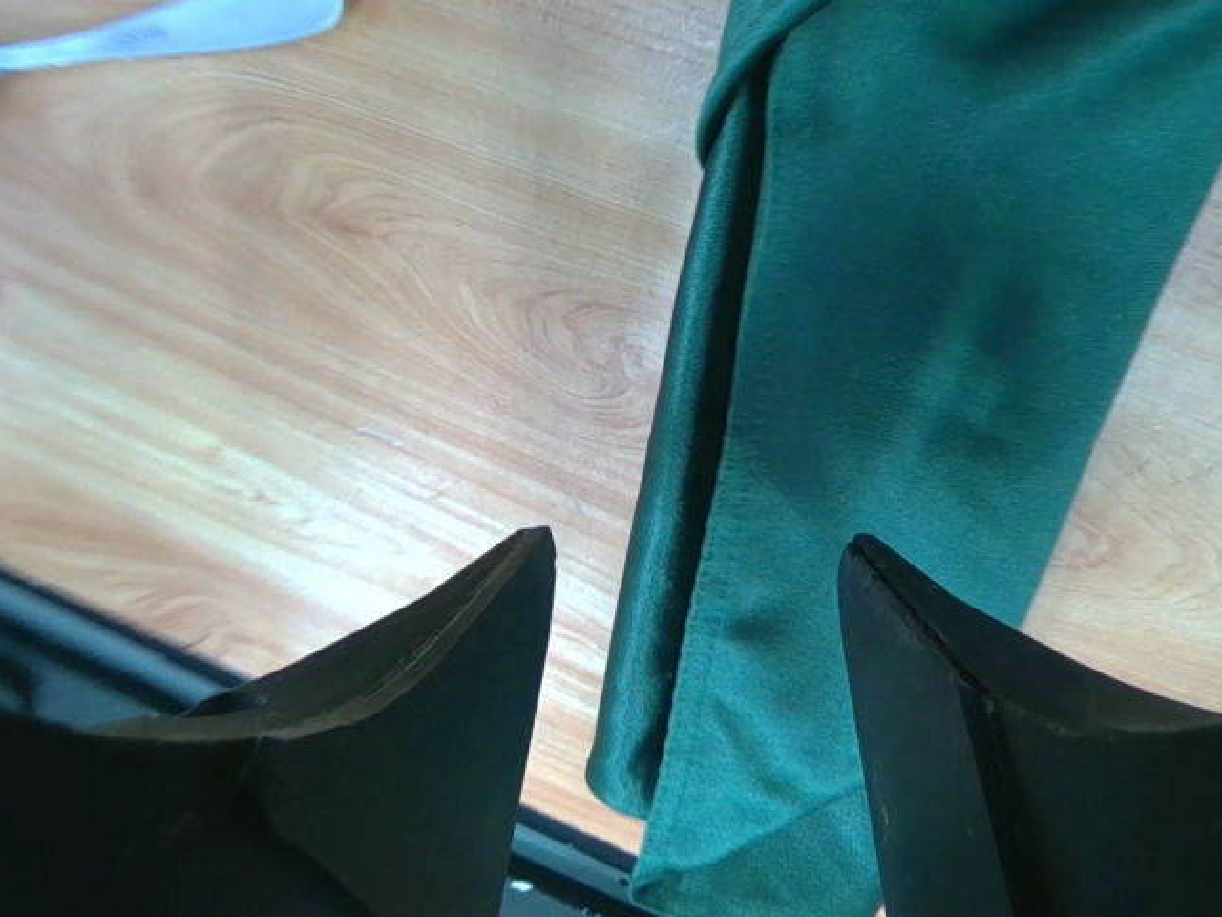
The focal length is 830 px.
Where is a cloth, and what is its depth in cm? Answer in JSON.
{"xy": [961, 148], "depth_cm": 14.5}
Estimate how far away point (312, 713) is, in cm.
7.0
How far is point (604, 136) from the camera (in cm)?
17.0
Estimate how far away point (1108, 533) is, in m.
0.179
